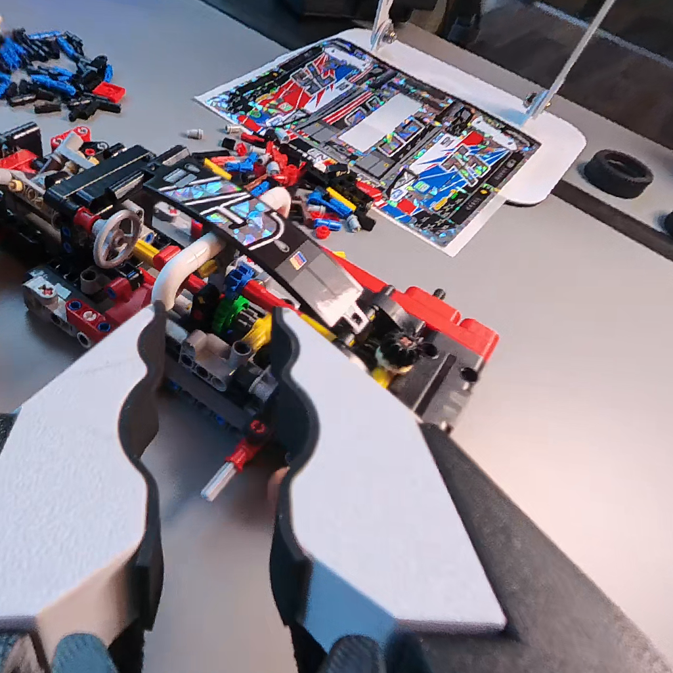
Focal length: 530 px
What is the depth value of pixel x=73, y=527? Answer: 0.066 meters
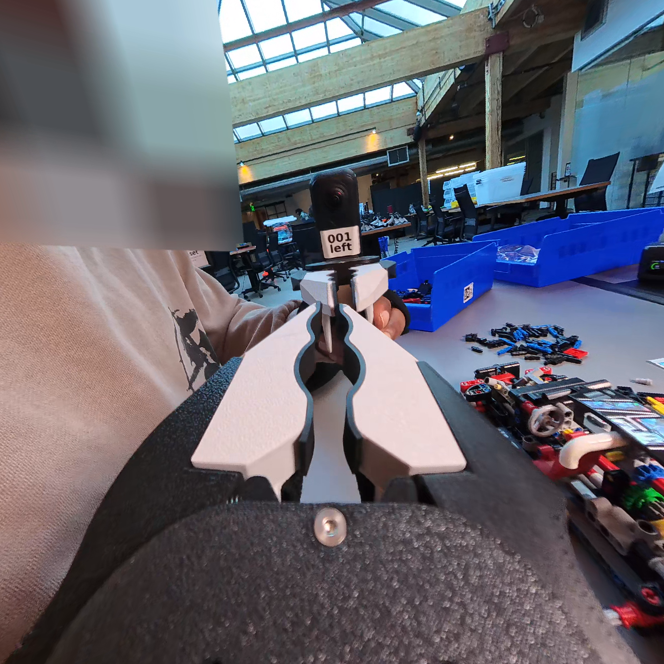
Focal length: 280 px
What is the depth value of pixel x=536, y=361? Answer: 0.331 meters
